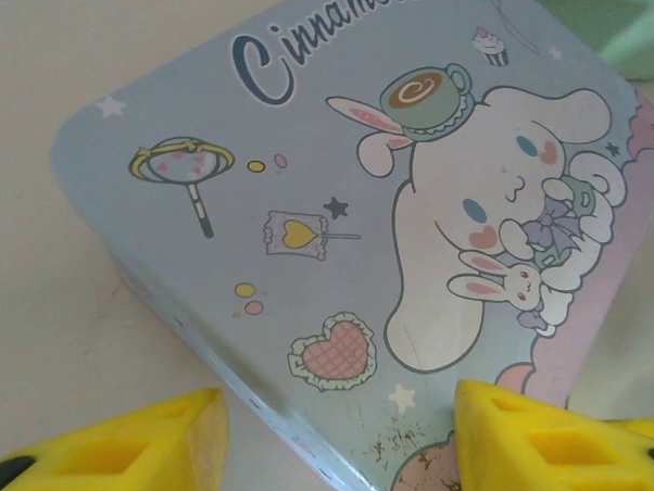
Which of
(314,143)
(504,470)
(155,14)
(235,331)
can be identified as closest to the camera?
(504,470)

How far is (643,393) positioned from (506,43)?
17.2 centimetres

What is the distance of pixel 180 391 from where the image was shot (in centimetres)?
14.5

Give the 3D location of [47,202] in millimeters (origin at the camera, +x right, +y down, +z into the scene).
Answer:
(-103, -16, 156)

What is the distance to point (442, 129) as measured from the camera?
0.393 feet

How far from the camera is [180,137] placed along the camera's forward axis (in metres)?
0.096

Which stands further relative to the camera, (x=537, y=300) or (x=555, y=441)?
(x=537, y=300)

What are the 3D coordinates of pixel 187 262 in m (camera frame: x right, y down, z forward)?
(-0.029, 0.003, 0.087)

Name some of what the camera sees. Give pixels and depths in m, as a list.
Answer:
- blue cartoon tin (306, 208): 0.100 m

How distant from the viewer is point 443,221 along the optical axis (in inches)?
4.33

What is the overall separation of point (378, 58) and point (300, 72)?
2.5cm

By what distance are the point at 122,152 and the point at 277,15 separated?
5.8 cm

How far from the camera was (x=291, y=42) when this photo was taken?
114mm

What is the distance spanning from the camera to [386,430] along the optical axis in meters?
0.087

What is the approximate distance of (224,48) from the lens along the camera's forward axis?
10.8cm

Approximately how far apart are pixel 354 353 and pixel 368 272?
0.019 m

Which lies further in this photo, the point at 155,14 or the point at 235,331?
the point at 155,14

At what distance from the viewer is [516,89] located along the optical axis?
0.135 m
